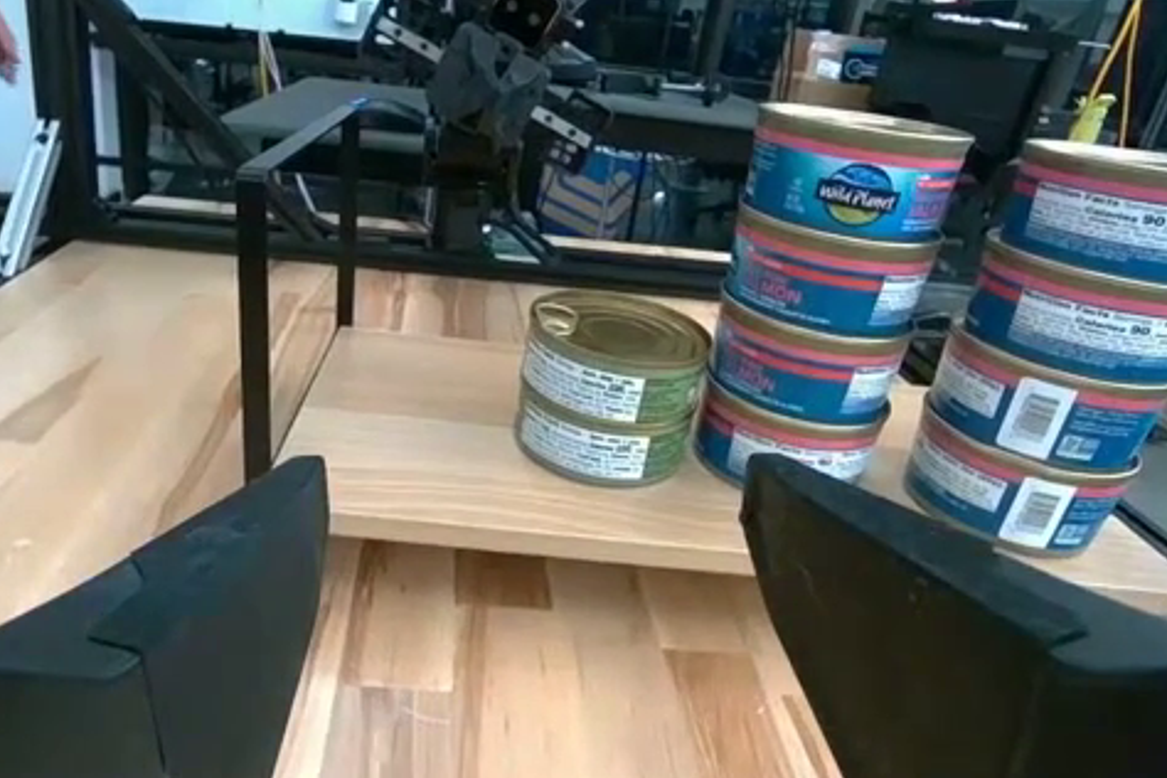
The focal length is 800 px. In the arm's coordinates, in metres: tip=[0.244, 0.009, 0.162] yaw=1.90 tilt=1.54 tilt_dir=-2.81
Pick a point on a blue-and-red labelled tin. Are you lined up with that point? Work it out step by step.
Blue-and-red labelled tin: pixel (1018, 501)
Where the gripper would land if it went straight down: below the image
Error right in the image ≈ 0.236 m
Error up in the image ≈ 0.200 m
Image right, in the arm's axes = (cos(yaw), sin(yaw)) = (cos(1.90), sin(1.90)) = (-0.323, 0.946)
Image up, in the arm's axes = (-sin(yaw), cos(yaw)) = (-0.946, -0.323)
Move = error right * image right + error up * image up = 0.236 * (-0.323, 0.946) + 0.200 * (-0.946, -0.323) = (-0.265, 0.159) m
Target = tip + move = (0.244, 0.009) + (-0.265, 0.159) = (-0.021, 0.168) m
Distance to move = sqrt((-0.265)^2 + 0.159^2) = 0.309 m
Lined up (within 0.02 m)? 0.309 >= 0.02, so no
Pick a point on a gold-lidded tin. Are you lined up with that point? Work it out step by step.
Gold-lidded tin: pixel (619, 350)
Where the gripper would land if it went straight down: below the image
Error right in the image ≈ 0.059 m
Error up in the image ≈ 0.229 m
Image right, in the arm's axes = (cos(yaw), sin(yaw)) = (cos(1.90), sin(1.90)) = (-0.323, 0.946)
Image up, in the arm's axes = (-sin(yaw), cos(yaw)) = (-0.946, -0.323)
Move = error right * image right + error up * image up = 0.059 * (-0.323, 0.946) + 0.229 * (-0.946, -0.323) = (-0.236, -0.018) m
Target = tip + move = (0.244, 0.009) + (-0.236, -0.018) = (0.008, -0.009) m
Distance to move = sqrt((-0.236)^2 + (-0.018)^2) = 0.237 m
Lined up (within 0.02 m)? 0.237 >= 0.02, so no
